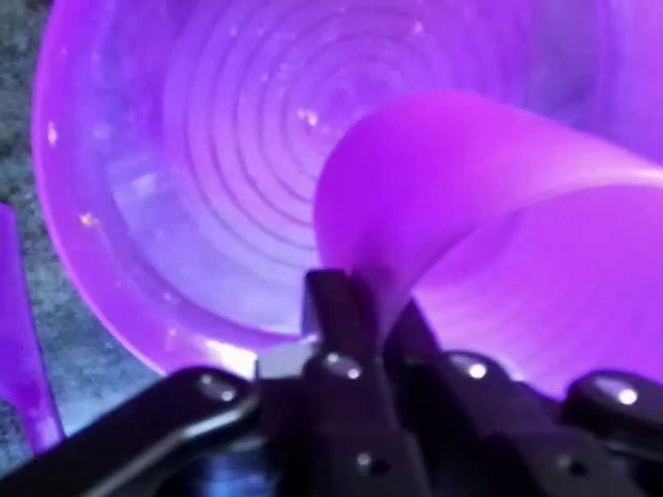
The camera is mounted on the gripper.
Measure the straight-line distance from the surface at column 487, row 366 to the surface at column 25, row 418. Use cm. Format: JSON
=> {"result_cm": 23.8}
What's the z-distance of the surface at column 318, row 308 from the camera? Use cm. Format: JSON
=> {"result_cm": 15.3}
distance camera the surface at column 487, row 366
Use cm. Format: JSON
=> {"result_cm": 13.3}
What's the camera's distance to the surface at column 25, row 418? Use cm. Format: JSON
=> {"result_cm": 32.2}
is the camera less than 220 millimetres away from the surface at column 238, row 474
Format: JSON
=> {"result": true}
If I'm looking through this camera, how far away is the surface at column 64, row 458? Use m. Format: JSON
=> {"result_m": 0.101}
